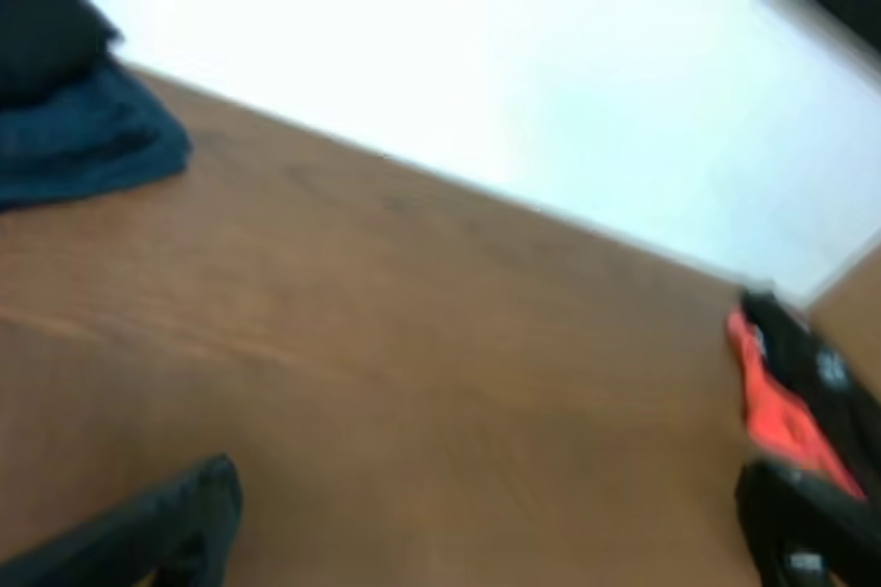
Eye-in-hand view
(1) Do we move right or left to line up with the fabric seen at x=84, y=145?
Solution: Left
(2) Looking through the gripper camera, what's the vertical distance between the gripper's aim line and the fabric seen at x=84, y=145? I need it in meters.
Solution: 0.004 meters up
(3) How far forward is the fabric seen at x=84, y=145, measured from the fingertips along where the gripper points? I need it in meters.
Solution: 0.306 meters
